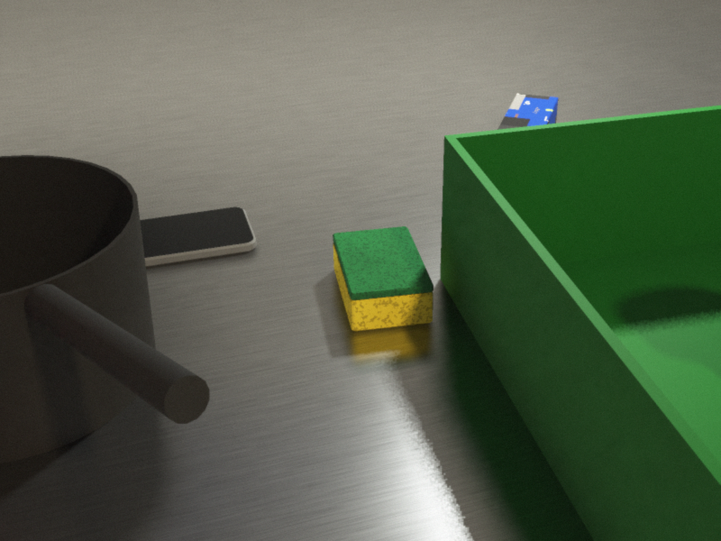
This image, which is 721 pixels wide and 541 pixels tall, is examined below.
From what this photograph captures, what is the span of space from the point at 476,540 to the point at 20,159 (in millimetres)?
413

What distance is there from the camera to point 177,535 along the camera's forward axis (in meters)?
0.523

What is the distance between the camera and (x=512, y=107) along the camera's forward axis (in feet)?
3.122

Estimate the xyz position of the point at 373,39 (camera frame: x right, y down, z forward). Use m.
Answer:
(0.017, -0.308, 1.275)

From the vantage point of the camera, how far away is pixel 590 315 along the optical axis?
0.485 m

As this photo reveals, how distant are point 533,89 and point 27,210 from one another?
24.43 inches

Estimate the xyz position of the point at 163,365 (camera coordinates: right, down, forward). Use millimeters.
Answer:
(-86, 41, 417)

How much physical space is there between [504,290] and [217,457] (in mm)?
205

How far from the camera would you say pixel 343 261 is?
709 millimetres

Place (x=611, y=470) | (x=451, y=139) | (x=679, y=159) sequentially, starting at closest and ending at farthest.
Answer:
(x=611, y=470) < (x=451, y=139) < (x=679, y=159)

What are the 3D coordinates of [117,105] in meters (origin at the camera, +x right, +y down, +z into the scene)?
(-0.274, -0.186, 1.081)

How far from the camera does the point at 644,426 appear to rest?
0.438 meters

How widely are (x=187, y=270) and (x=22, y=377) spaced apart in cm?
23.1

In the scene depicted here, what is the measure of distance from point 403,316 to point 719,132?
284 mm

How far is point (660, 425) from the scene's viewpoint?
0.423 meters

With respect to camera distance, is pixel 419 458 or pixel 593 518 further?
pixel 419 458

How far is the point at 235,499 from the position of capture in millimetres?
545

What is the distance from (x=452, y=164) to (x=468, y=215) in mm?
42

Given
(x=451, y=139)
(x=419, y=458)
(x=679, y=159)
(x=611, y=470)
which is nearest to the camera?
(x=611, y=470)

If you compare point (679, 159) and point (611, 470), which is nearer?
point (611, 470)

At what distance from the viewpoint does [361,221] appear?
83.2cm

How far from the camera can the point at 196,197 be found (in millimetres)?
877

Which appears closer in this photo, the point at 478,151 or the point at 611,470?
the point at 611,470
